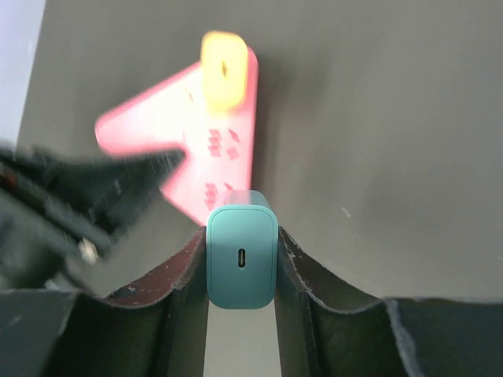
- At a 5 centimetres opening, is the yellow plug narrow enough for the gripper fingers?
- yes
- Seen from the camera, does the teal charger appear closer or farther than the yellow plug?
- closer
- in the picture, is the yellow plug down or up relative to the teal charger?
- up
